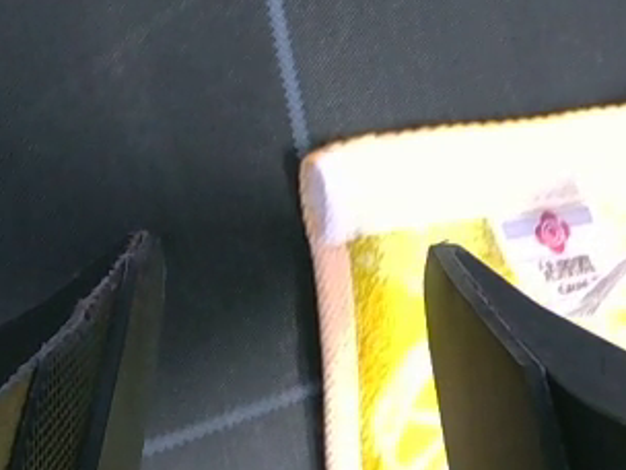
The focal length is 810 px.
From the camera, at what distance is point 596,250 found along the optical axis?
190 millimetres

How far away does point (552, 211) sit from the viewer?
0.184 metres

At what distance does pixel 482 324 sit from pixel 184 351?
76mm

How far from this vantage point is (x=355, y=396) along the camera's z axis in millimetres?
171

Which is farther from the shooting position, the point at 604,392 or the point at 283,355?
the point at 283,355

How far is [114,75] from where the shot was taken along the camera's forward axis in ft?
0.481

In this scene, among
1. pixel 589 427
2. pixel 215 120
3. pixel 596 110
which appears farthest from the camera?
pixel 596 110

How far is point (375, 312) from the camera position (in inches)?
6.67

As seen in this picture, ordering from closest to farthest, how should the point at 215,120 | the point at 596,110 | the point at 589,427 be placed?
the point at 589,427, the point at 215,120, the point at 596,110

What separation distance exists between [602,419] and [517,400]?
0.075 feet

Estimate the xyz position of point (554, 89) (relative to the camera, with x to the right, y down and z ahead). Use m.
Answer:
(0.056, -0.033, 0.183)

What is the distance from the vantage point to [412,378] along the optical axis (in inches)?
6.87

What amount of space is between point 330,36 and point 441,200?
0.139 ft

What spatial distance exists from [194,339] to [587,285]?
9.2cm

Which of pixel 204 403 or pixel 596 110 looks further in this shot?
pixel 596 110

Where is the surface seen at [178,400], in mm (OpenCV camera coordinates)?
(-27, 32, 163)

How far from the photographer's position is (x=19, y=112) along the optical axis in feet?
0.465

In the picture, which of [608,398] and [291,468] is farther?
[291,468]

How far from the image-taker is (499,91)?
0.178m

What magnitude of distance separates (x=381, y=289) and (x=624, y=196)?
0.067 m

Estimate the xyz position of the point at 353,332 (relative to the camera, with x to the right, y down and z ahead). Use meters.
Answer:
(0.008, 0.020, 0.168)

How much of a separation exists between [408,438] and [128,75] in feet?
0.311

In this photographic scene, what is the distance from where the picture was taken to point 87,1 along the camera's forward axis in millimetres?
143
